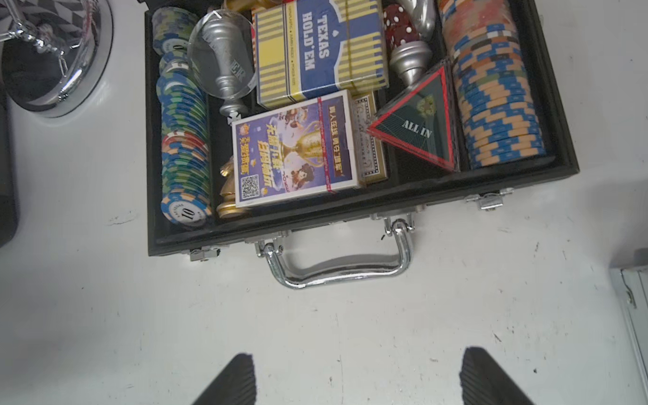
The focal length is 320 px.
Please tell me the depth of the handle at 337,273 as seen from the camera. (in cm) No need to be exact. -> 22
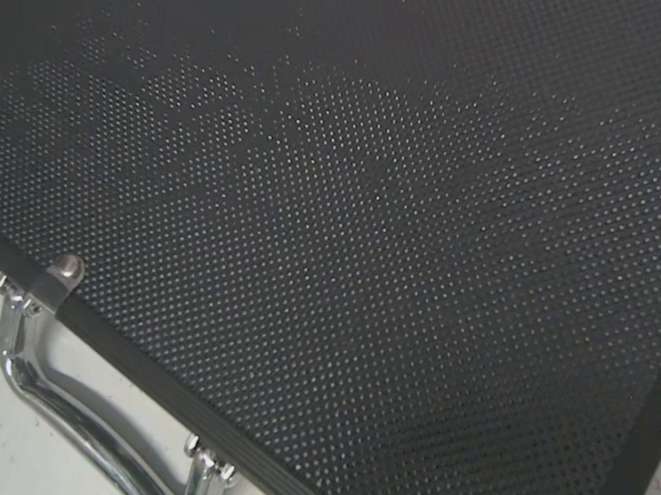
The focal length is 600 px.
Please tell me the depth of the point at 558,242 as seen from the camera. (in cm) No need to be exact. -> 15
